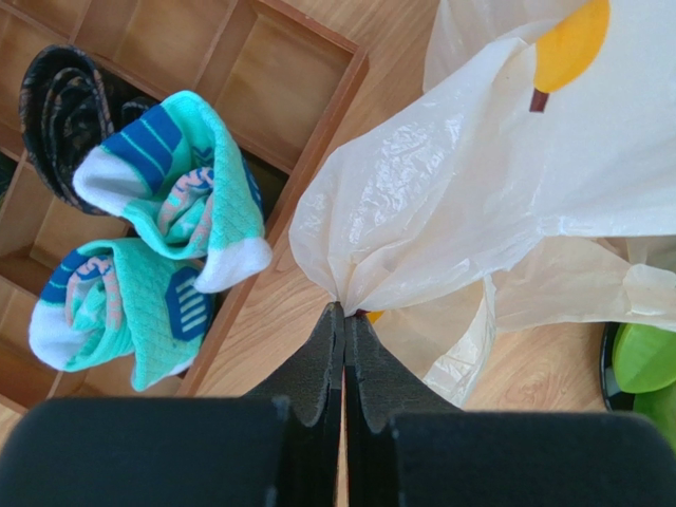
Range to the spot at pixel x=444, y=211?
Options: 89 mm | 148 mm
148 mm
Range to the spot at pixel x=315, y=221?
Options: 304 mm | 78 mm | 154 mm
154 mm
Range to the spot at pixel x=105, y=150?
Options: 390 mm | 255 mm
255 mm
